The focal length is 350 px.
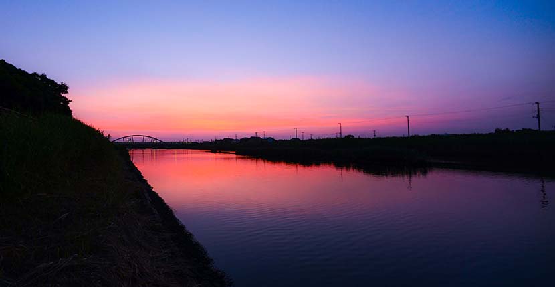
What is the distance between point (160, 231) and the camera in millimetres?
6664

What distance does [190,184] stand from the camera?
1917 cm

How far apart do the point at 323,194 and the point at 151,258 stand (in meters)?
10.9

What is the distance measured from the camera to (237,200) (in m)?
13.6

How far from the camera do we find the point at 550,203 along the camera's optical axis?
39.3 ft

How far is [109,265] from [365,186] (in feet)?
48.9

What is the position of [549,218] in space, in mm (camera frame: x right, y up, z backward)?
(7689, -2118, -9969)

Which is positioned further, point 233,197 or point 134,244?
point 233,197

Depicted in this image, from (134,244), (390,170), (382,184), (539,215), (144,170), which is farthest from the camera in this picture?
(144,170)

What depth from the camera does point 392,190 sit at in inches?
606

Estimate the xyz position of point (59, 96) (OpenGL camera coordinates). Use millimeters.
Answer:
(-13871, 3016, -22391)

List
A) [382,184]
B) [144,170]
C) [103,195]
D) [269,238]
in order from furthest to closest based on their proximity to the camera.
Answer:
[144,170]
[382,184]
[269,238]
[103,195]

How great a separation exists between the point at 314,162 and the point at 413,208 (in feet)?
80.5

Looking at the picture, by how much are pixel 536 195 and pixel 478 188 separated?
8.14ft

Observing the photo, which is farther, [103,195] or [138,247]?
[103,195]

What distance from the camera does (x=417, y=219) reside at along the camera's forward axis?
10047mm

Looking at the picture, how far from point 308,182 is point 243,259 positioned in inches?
482

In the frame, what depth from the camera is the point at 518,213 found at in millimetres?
10695

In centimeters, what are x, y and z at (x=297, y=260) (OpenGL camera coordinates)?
(39, -226, -680)

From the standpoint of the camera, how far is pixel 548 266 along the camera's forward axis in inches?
254

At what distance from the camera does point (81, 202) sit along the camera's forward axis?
15.6 feet

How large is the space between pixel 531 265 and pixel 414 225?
304 cm

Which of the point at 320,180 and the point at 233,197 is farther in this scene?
the point at 320,180
